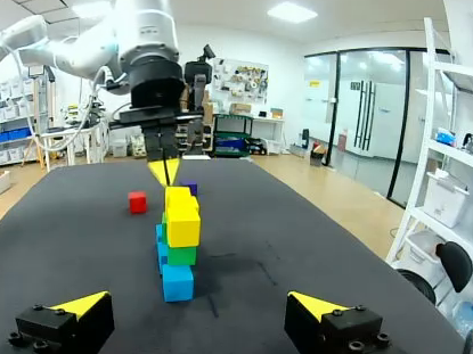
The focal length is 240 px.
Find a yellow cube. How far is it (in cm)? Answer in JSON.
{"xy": [184, 220], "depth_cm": 22.6}
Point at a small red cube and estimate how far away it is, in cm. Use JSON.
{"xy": [138, 199], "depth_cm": 42.1}
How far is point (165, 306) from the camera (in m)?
0.24
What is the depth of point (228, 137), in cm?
409.0
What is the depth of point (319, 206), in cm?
240.5
